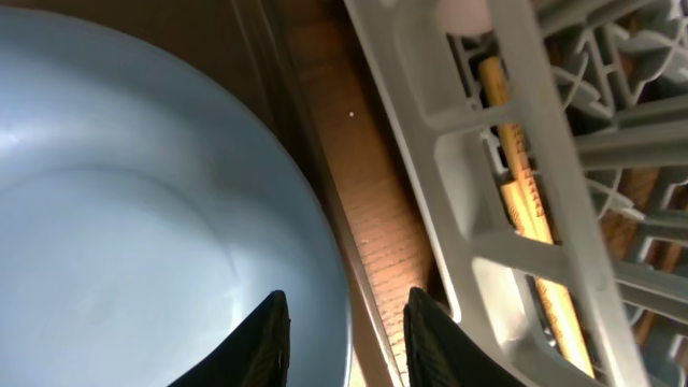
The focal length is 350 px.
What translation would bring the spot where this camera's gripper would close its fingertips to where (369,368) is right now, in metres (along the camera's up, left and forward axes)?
(-0.049, -0.014, 0.070)

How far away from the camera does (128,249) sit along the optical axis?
5.82 inches

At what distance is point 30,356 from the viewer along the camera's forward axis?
5.66 inches

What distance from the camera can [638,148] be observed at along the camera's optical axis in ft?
0.352

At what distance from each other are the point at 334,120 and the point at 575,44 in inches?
4.53

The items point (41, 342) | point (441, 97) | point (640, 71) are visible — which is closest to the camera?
point (441, 97)

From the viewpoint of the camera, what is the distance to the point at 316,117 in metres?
0.160

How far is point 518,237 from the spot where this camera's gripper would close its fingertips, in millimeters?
56

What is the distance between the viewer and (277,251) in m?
0.142

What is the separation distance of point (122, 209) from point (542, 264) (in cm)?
15.5

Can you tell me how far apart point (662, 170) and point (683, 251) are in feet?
0.163

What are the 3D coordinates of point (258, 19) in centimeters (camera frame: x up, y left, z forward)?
(7.7, 3.7, 15.5)

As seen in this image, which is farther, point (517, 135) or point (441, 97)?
point (517, 135)

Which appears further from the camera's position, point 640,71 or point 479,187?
point 640,71

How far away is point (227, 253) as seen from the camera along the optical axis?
0.499ft

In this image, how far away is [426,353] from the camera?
7.4cm

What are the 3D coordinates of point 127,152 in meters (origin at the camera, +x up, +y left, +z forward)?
(0.016, 0.088, 0.142)

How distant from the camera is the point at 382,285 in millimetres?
167

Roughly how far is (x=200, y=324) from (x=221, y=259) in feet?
0.099

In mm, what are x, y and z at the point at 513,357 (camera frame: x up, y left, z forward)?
(-52, -54, 109)

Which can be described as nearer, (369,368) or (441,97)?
(441,97)

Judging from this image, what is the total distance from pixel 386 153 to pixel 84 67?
0.122m

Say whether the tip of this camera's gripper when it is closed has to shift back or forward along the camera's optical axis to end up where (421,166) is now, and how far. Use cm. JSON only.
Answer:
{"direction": "forward", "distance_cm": 2.5}

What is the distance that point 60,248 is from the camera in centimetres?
14.4

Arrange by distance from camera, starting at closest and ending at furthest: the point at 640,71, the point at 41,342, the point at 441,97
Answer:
1. the point at 441,97
2. the point at 41,342
3. the point at 640,71

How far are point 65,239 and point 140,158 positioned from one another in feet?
0.153

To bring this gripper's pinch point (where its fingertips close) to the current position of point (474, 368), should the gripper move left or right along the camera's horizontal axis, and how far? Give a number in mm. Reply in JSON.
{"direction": "right", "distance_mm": 22}
